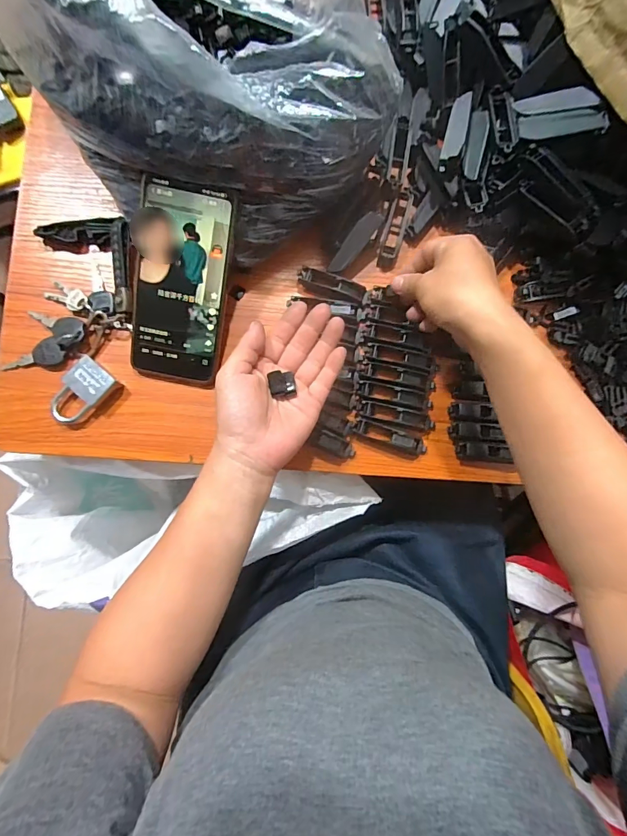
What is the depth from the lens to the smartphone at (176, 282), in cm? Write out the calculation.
Edge pixels: (185, 184), (165, 380)
True span across the view: about 17.4 cm
Span in the image = sqrt((185 - 165)^2 + (380 - 184)^2) = 197 px
Focal length: about 410 px
Distance = focal length * true span / span in the image = 410 * 17.4 / 197 = 36.2 cm
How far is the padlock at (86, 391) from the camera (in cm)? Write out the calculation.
Edge pixels: (104, 368), (54, 419)
True span across the view: about 6.4 cm
Span in the image = sqrt((104 - 54)^2 + (419 - 368)^2) = 71 px
Distance = focal length * true span / span in the image = 410 * 6.4 / 71 = 37.0 cm
